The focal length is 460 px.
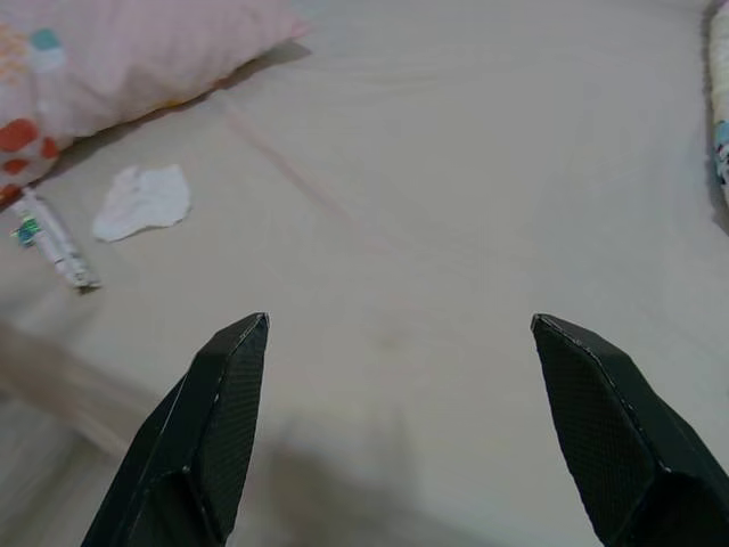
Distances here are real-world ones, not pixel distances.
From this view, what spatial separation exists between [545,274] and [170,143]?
0.438 metres

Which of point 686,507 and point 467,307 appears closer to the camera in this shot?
point 686,507

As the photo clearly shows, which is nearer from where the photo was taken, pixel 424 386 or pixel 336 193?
pixel 424 386

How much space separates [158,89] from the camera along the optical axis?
0.523m

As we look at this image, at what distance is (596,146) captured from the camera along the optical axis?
549 millimetres

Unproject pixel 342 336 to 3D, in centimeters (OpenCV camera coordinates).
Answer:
(-2.0, 5.8, 40.4)

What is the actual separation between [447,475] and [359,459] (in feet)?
0.216

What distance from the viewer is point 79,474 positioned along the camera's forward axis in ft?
2.304

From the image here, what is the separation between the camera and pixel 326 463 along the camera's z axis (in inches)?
13.82

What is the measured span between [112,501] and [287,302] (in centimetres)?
36.3

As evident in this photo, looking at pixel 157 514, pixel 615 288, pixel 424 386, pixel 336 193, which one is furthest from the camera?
pixel 336 193

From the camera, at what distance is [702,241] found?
46.1 centimetres

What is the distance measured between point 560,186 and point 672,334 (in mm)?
190

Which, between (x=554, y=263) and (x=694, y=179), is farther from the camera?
(x=694, y=179)

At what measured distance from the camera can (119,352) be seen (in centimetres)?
40.4

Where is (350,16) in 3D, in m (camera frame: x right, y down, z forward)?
(-0.023, -0.399, 0.732)

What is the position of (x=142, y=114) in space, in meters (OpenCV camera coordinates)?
(-0.260, -0.182, 0.544)

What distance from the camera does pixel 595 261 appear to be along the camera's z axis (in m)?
0.449

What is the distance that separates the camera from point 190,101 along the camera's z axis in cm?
58.2

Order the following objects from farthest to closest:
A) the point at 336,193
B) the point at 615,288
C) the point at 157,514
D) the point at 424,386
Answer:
the point at 336,193
the point at 615,288
the point at 424,386
the point at 157,514

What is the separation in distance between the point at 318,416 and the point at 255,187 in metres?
0.260

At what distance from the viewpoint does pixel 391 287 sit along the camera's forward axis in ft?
1.420

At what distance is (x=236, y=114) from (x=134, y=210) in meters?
0.176
